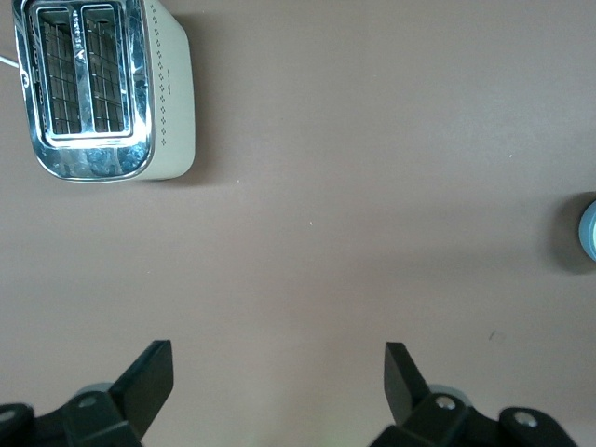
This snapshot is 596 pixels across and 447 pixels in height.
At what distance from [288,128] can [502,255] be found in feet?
1.360

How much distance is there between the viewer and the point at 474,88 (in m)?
0.565

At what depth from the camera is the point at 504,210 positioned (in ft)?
1.937

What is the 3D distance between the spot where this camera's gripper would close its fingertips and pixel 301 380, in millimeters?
526

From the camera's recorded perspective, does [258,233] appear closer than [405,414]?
No

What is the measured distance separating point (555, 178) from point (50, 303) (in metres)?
0.890

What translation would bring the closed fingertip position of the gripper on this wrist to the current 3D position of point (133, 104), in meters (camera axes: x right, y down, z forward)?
(-0.183, -0.204, 0.250)

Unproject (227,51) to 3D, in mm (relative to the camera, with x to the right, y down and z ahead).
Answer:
(-116, -279, 569)

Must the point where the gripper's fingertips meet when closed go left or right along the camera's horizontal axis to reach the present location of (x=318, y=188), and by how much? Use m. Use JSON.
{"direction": "right", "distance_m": 0.038}

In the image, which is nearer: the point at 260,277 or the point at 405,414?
the point at 405,414

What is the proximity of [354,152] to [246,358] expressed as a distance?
40.6cm

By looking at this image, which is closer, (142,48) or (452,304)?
(142,48)

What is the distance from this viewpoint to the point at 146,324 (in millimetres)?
641

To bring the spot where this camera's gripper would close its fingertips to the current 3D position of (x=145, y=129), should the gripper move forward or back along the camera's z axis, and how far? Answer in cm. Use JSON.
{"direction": "forward", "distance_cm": 25.4}

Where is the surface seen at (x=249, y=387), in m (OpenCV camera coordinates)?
(-0.094, 0.290, 0.651)

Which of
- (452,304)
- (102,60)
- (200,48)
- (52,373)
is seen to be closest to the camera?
(102,60)

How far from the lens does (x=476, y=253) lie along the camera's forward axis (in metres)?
0.602

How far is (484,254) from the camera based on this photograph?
60.2 cm

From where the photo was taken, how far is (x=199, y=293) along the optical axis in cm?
62.9

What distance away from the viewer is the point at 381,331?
0.627 m

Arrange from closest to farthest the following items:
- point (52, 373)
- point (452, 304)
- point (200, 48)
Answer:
point (200, 48) → point (452, 304) → point (52, 373)

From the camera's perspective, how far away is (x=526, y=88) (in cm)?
56.2

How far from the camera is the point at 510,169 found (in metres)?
0.580

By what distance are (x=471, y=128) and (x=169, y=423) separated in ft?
2.433

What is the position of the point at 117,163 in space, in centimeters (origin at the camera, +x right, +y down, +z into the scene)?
(-21.7, -7.6, 42.4)

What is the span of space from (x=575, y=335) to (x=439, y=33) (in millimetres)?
555

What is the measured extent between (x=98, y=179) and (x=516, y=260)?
63.9 cm
